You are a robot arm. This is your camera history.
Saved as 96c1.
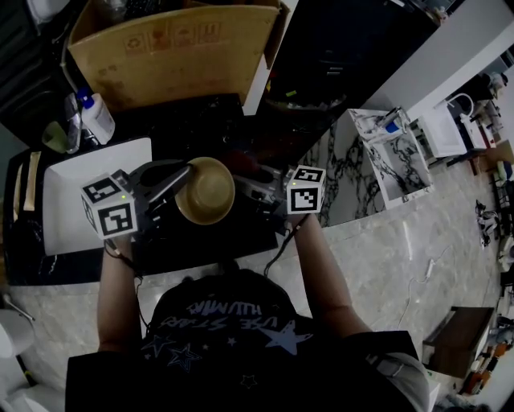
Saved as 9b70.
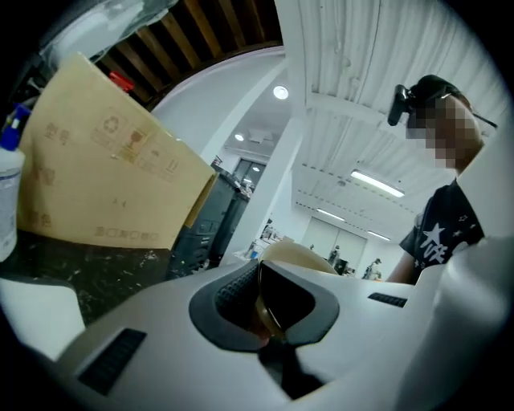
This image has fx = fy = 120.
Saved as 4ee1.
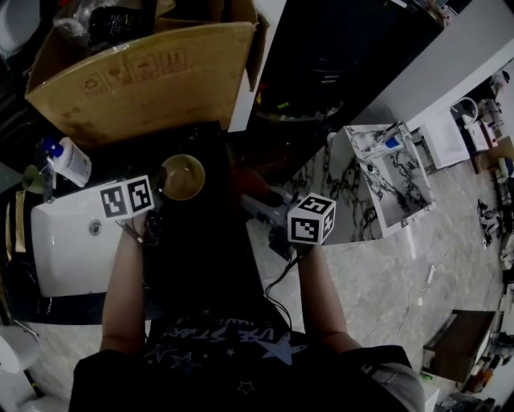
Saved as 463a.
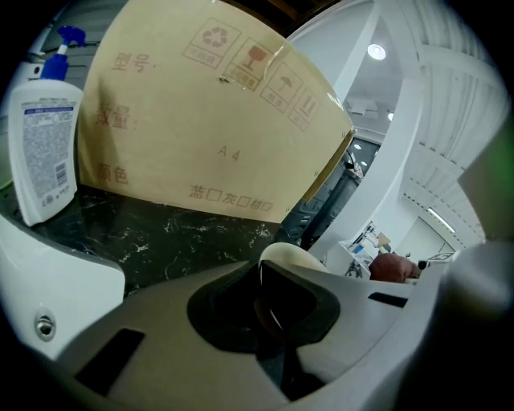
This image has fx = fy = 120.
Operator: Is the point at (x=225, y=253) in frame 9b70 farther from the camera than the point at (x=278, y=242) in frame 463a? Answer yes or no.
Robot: Yes.
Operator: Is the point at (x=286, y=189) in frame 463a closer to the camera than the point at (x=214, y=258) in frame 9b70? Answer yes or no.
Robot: Yes.
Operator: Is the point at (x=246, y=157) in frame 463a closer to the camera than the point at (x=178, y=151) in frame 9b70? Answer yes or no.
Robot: Yes.
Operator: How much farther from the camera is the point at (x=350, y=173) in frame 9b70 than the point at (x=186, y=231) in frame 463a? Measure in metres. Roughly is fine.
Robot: 2.3
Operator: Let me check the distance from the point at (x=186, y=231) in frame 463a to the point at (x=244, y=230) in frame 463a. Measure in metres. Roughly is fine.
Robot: 0.1
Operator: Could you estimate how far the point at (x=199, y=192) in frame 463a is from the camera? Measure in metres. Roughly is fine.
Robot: 0.2
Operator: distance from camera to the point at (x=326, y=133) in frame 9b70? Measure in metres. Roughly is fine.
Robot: 1.8
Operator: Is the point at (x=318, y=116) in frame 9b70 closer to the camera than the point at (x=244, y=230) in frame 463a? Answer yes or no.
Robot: No.
